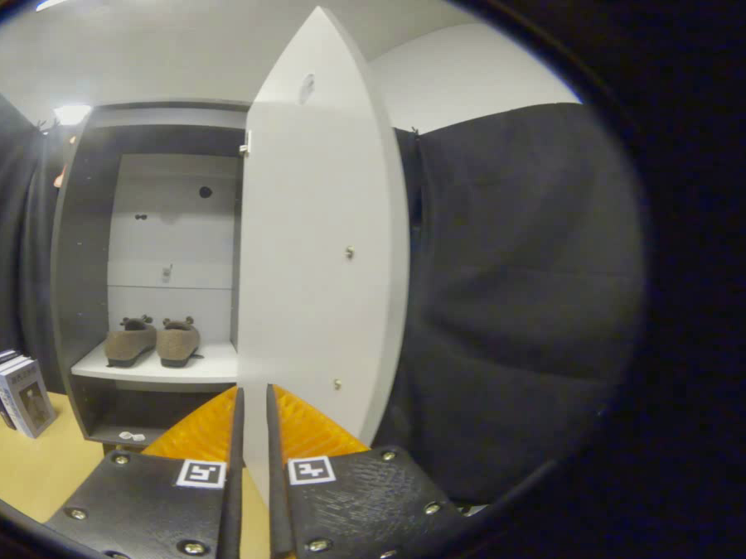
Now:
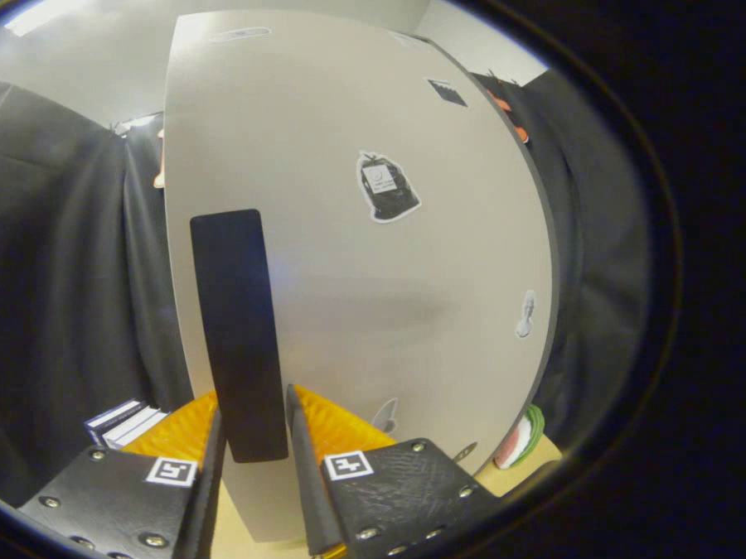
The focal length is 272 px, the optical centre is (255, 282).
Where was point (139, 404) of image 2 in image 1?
[16, 352]
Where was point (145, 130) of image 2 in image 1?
[63, 130]
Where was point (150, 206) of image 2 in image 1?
[47, 199]
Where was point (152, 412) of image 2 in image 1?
[24, 358]
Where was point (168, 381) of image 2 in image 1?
[39, 340]
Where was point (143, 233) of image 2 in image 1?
[35, 220]
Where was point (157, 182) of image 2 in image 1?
[55, 180]
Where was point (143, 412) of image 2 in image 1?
[18, 358]
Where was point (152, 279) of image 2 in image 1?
[34, 259]
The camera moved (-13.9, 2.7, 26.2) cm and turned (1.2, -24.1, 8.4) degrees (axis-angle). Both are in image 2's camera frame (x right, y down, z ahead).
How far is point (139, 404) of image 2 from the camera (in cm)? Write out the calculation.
In image 1: (16, 352)
Lens distortion: too large to triangulate
Depth by eye ≈ 44.9 cm
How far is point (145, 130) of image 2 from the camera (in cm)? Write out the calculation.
In image 1: (63, 130)
Lens distortion: too large to triangulate
Depth by eye ≈ 86.6 cm
